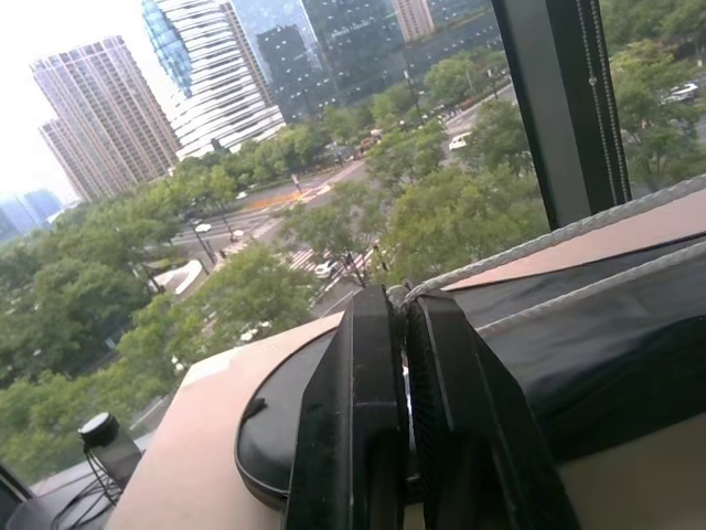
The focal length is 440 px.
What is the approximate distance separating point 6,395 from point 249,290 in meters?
0.607

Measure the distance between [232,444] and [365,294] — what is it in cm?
35.4

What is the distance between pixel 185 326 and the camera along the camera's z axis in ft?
3.337

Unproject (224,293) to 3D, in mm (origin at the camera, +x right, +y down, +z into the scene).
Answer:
(-304, 62, 1028)

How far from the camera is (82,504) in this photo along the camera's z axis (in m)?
0.799

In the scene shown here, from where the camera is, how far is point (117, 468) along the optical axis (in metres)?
0.743

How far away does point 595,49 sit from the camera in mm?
592

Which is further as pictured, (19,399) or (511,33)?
(19,399)

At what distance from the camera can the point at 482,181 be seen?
960 millimetres

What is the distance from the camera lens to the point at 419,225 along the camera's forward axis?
100.5 centimetres

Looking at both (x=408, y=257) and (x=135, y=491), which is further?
(x=408, y=257)

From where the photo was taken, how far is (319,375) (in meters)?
0.072

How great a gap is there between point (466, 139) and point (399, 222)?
23.7cm

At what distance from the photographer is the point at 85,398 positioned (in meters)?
1.012

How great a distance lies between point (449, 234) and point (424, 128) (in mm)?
252

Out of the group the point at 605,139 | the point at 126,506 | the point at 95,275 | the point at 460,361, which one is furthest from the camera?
the point at 95,275

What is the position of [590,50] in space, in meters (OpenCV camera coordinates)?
(0.329, -0.300, 0.593)

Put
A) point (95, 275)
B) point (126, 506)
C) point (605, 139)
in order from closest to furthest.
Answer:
point (126, 506) → point (605, 139) → point (95, 275)

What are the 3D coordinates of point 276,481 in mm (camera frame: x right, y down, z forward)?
(-49, 139, 278)

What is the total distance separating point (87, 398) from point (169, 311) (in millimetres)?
283

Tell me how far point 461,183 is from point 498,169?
83 mm

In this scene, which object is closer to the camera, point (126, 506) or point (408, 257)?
point (126, 506)

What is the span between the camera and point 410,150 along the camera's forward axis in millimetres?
1010
